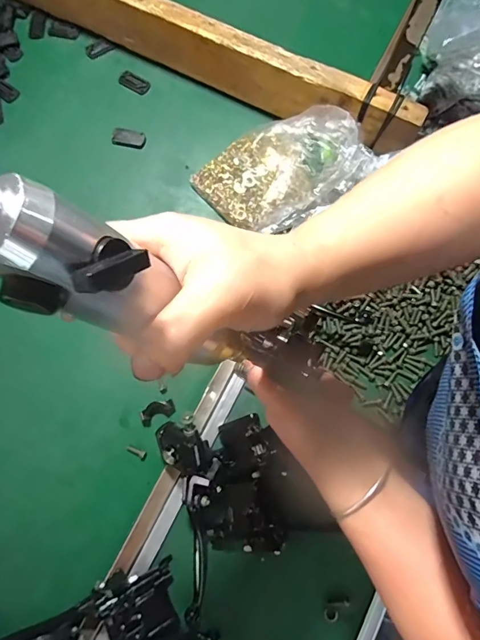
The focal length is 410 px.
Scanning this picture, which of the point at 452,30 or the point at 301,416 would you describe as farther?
the point at 452,30

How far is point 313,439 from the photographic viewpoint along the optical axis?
32.7cm

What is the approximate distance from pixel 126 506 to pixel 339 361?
0.326m

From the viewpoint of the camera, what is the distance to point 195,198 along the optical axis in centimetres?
60.0

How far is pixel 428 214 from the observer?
228 millimetres

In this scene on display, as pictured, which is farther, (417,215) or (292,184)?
(292,184)

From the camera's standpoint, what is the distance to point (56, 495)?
0.512 m

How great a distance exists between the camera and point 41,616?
1.498ft

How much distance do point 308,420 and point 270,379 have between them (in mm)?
45

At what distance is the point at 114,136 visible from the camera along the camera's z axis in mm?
609

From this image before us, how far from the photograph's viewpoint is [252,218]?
558mm

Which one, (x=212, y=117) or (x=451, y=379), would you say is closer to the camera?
(x=451, y=379)

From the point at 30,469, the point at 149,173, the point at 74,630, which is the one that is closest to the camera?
the point at 74,630

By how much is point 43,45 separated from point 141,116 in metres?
0.208

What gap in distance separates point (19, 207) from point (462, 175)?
8.84 inches

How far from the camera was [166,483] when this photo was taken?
506 millimetres

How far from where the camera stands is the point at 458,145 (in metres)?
0.243

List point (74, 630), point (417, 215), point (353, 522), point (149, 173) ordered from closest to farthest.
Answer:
1. point (417, 215)
2. point (353, 522)
3. point (74, 630)
4. point (149, 173)

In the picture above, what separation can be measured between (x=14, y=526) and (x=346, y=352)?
0.469 meters

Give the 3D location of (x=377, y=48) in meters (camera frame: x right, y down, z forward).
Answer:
(0.228, -0.450, 0.682)

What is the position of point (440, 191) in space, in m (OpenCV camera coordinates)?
(0.112, -0.071, 0.229)

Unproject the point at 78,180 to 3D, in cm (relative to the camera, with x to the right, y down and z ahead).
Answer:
(-23.8, -20.6, 60.6)

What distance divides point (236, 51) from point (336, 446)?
20.04 inches
